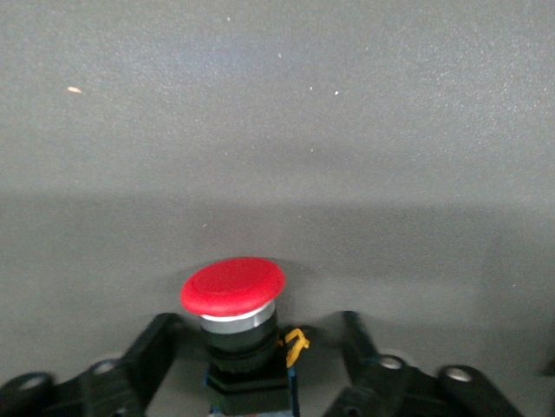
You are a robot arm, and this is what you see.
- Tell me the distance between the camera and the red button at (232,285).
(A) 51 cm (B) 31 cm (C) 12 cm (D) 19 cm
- C
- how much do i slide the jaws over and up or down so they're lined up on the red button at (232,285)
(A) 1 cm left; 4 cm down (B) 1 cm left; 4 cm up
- B
